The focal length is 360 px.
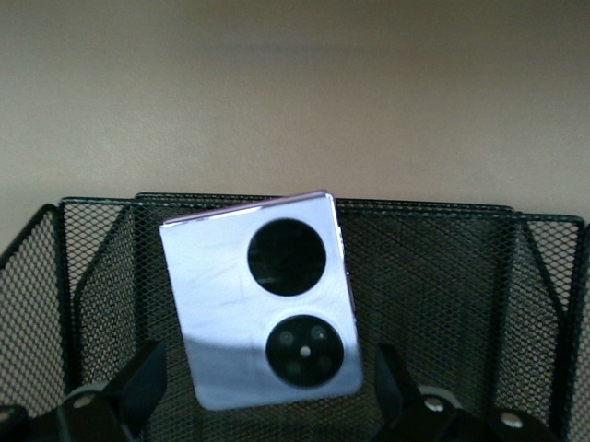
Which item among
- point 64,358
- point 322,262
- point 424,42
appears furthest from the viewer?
point 424,42

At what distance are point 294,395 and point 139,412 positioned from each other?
0.194 ft

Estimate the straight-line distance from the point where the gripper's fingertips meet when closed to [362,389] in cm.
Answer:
10.9

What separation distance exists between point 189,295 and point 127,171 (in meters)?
0.131

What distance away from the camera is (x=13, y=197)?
244 millimetres

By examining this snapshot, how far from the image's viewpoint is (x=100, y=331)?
8.00 inches

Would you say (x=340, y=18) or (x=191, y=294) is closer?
(x=191, y=294)

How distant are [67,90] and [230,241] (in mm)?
182

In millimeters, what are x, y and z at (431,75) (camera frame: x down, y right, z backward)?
(-91, 83, -220)

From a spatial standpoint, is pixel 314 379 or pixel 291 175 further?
pixel 291 175

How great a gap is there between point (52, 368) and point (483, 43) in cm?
29.4

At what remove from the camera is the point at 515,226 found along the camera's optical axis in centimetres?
21.6

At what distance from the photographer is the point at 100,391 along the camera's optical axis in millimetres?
113

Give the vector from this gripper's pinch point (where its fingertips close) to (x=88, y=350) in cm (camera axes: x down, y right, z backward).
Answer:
(1.0, -10.2, -2.8)

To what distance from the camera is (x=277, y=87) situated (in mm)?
226

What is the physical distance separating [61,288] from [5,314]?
0.029m

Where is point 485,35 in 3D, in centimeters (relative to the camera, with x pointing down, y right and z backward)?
(-11.4, 11.5, -21.5)

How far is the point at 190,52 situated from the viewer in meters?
0.227

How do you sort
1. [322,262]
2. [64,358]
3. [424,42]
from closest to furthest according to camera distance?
[322,262] → [64,358] → [424,42]

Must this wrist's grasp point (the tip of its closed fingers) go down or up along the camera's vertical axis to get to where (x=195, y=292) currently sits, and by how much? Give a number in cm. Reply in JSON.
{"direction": "up", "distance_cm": 3.1}

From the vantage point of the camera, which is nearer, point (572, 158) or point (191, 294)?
point (191, 294)

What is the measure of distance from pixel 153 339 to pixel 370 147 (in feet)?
0.646

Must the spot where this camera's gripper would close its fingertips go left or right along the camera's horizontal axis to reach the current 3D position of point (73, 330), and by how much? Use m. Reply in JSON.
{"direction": "left", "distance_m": 0.102}

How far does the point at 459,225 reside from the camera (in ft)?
0.733

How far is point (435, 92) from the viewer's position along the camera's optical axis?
0.723 feet

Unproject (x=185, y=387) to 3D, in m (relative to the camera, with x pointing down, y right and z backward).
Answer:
(0.116, -0.078, -0.248)

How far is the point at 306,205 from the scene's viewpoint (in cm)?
14.0
